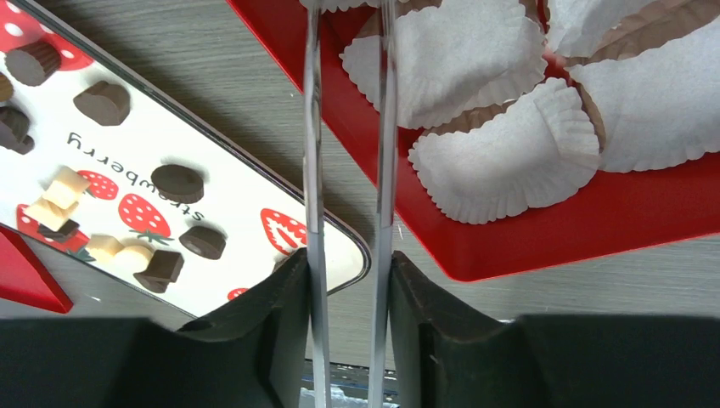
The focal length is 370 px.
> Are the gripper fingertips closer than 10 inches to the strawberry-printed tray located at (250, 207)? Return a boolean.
true
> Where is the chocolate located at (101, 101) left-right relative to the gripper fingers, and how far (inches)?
5.6 inches left.
